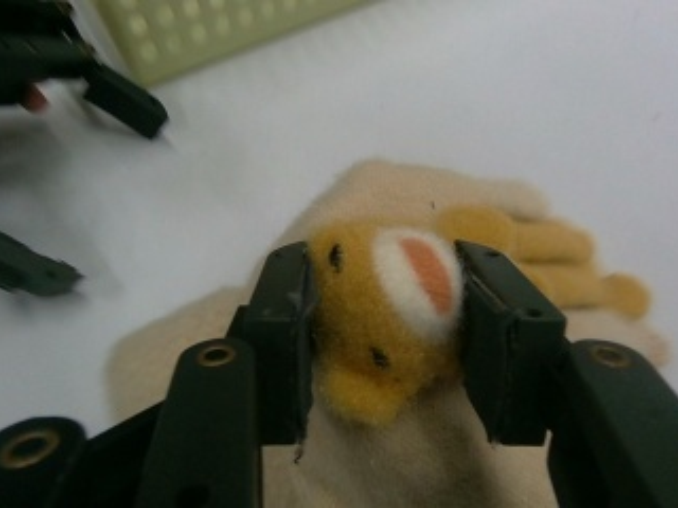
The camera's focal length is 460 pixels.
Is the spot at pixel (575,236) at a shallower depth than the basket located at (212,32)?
Yes
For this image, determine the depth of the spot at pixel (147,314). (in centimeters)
Roughly 19.2 cm
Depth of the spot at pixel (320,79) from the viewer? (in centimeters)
Roughly 26.6 cm
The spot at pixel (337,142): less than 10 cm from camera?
No
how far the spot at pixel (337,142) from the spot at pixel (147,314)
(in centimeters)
Roughly 12.4 cm
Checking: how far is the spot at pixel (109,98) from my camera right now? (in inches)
Roughly 9.0 in
